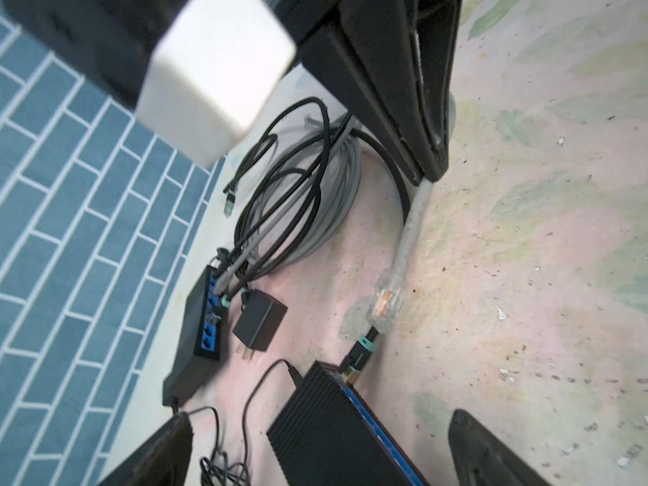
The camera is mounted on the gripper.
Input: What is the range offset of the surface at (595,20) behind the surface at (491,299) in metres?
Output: 0.043
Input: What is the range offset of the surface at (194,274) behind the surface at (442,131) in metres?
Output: 0.340
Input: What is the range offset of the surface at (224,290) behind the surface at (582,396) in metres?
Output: 0.208
